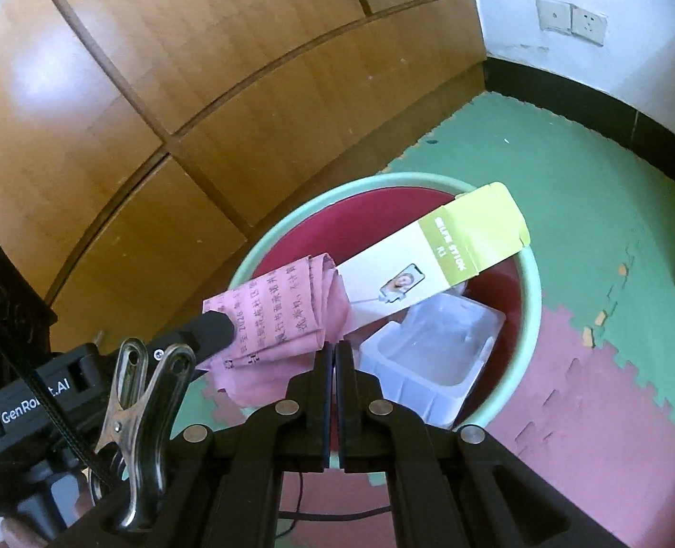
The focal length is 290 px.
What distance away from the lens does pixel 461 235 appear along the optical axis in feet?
0.59

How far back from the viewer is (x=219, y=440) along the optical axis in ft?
0.21

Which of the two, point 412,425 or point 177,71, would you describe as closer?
point 412,425

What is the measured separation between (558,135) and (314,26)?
61.9 cm

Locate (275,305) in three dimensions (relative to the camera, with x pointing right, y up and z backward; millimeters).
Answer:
(-30, -15, -140)

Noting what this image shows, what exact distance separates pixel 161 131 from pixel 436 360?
42.0cm

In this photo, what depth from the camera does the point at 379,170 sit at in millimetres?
651

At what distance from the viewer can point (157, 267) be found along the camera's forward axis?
0.42 metres

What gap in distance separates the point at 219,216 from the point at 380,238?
0.28 meters

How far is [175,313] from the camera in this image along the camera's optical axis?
511 millimetres

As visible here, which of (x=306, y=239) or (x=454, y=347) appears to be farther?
(x=306, y=239)

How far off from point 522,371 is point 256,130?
1.465ft

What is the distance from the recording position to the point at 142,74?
0.815 ft

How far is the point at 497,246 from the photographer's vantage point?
17.0 centimetres

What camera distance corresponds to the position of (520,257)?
0.17 metres

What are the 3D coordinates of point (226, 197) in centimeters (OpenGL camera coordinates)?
(-17.7, 12.3, -43.6)

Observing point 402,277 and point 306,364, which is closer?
point 306,364
